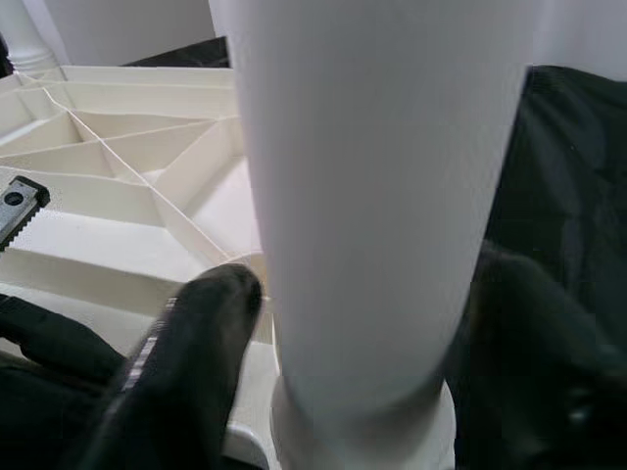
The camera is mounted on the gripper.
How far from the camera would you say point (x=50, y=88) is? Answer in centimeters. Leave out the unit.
42.0
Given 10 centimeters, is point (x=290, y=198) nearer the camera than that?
Yes.
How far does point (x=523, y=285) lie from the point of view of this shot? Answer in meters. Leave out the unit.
0.068
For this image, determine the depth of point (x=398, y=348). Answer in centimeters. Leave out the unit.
6.2
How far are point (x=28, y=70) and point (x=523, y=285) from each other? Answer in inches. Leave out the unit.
19.9
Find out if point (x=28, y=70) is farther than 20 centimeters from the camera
Yes.
